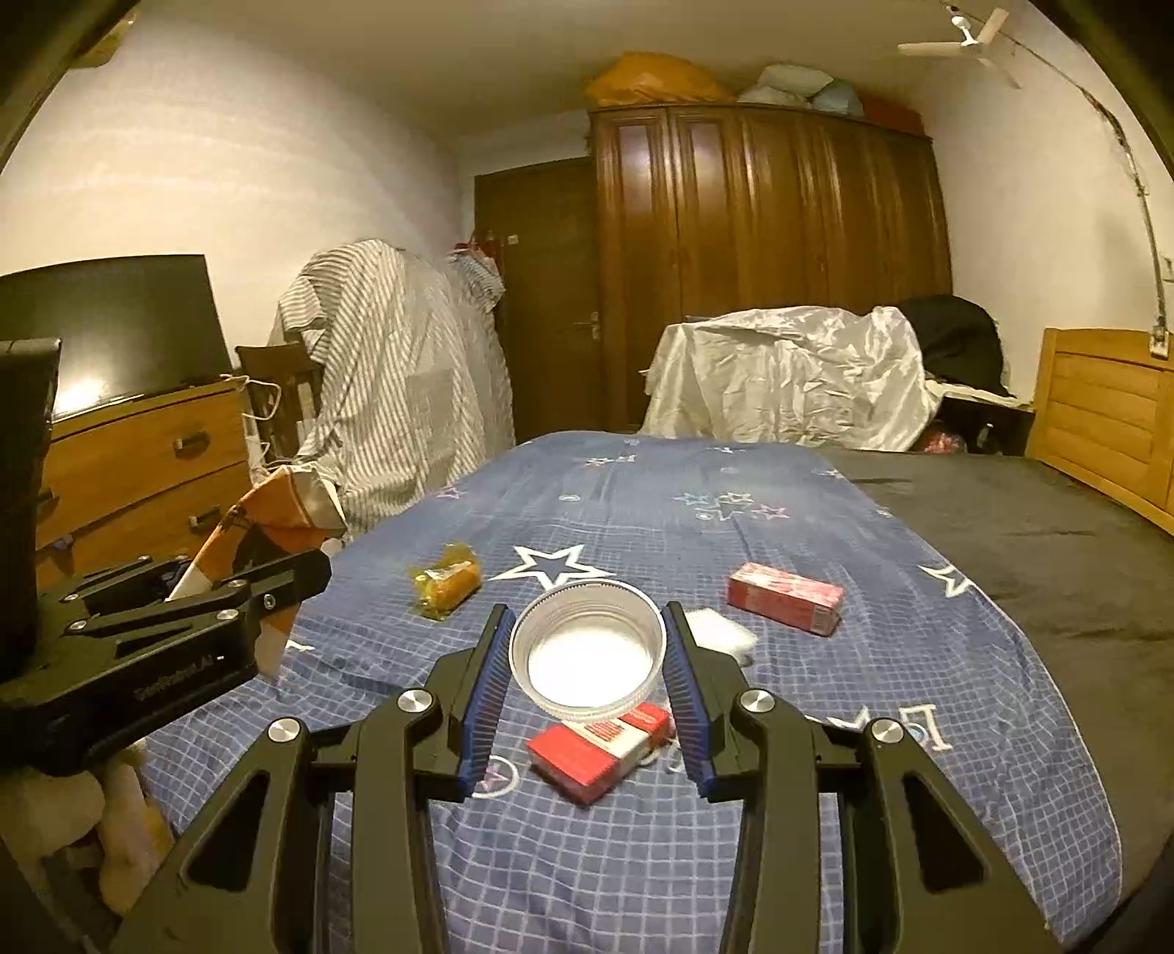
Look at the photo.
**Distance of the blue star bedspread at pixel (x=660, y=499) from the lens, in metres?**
I'd estimate 0.811 metres.

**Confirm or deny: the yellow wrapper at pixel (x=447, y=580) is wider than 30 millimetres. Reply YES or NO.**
YES

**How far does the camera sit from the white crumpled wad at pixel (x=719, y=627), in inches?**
Depth: 15.3 inches.

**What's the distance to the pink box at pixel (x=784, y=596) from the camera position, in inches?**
I'd say 16.9 inches.

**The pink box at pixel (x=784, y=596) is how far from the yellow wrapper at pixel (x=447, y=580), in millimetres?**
359 millimetres or so.

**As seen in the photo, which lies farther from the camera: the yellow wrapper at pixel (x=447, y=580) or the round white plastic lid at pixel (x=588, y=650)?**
Looks like the yellow wrapper.

